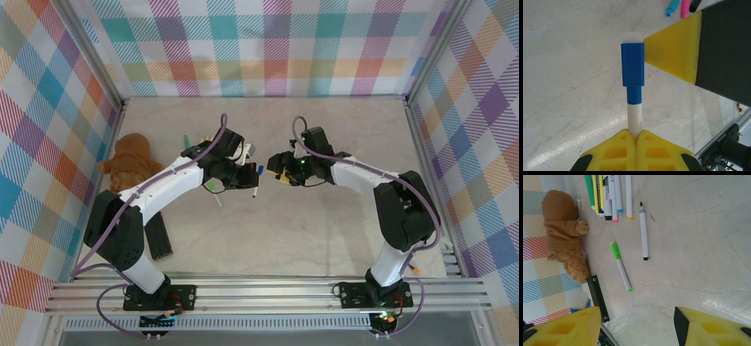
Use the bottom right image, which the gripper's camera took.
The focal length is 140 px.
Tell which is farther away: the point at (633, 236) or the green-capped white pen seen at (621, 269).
The green-capped white pen seen at (621, 269).
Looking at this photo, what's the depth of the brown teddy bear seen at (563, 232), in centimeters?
About 41.9 centimeters.
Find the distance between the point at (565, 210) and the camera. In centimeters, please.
About 42.6 centimeters.
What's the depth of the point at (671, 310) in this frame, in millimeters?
About 209 millimeters.
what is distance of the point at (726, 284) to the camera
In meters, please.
About 0.138 meters.
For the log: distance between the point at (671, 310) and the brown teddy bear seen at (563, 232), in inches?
About 14.9 inches.
